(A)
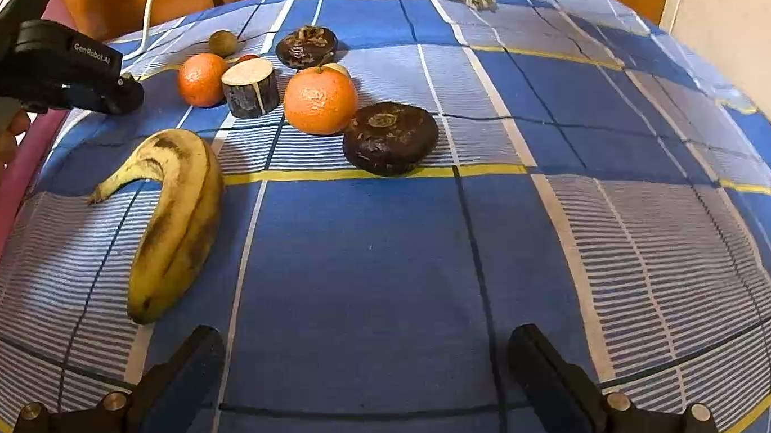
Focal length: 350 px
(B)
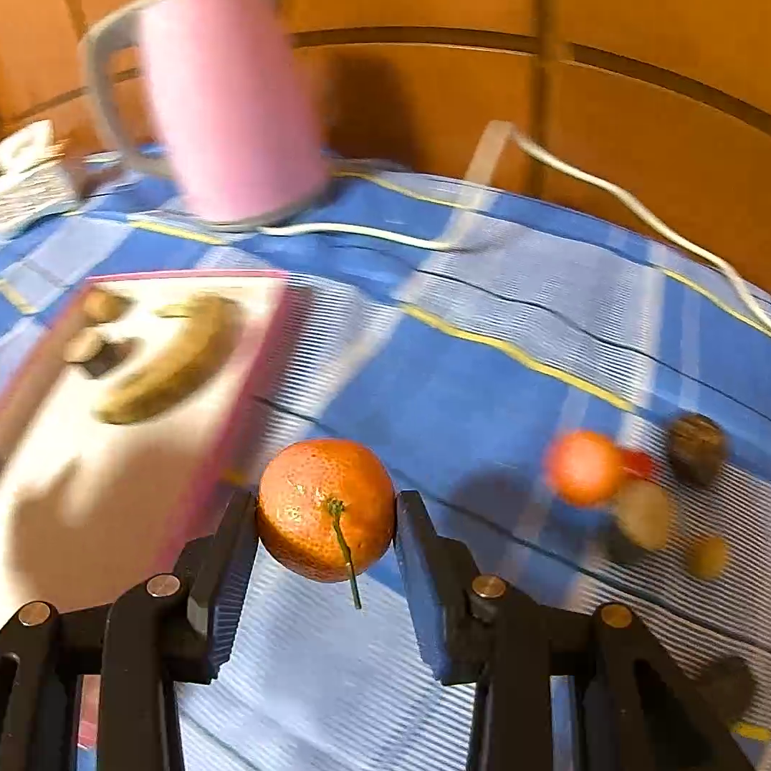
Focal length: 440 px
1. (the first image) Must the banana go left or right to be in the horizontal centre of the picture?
Right.
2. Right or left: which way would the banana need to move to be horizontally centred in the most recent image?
Right.
